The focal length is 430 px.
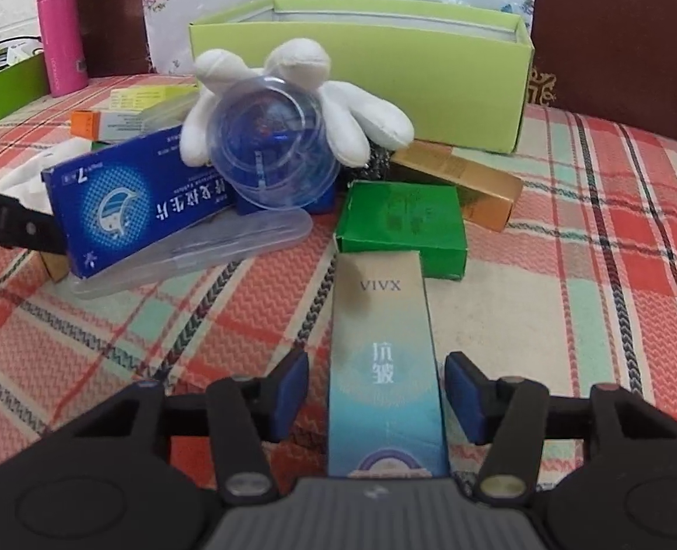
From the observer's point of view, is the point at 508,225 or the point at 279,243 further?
the point at 508,225

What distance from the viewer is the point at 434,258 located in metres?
0.206

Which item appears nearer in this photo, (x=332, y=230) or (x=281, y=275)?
(x=281, y=275)

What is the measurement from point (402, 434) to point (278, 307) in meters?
0.102

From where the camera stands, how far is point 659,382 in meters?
0.159

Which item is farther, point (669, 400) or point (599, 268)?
point (599, 268)

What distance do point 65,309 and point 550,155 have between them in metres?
0.354

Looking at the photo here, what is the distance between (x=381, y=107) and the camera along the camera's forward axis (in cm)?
22.1

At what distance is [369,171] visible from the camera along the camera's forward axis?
0.257 metres

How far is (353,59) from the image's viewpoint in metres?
0.292

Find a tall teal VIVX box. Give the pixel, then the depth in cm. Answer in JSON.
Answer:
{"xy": [383, 360], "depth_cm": 13.3}

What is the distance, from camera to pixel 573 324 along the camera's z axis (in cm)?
18.9

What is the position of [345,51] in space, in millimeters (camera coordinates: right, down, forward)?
(3, -164, 290)

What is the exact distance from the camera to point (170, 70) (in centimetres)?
52.0

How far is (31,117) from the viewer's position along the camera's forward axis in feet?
1.402

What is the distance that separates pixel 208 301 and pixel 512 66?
0.801 ft

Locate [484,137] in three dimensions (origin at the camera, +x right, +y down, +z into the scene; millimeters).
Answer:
(109, -103, 302)

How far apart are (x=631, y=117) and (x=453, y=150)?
0.829ft

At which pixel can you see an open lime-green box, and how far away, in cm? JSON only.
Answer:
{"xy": [362, 69], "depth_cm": 29.6}

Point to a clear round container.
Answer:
(274, 149)
